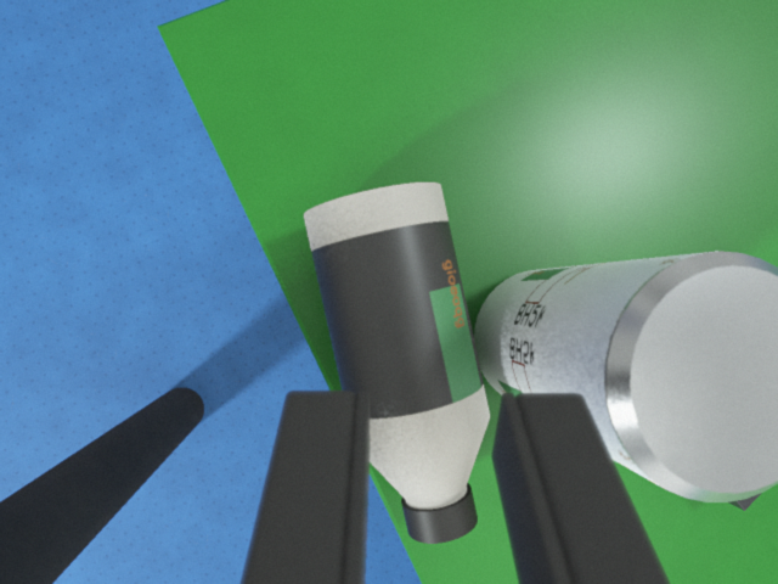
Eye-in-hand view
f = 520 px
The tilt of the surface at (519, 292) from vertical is 0°.
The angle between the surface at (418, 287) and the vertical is 78°.
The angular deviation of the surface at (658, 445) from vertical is 89°.
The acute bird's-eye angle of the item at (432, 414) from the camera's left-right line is 78°.
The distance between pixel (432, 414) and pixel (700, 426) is 9 cm.
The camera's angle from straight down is 8°.
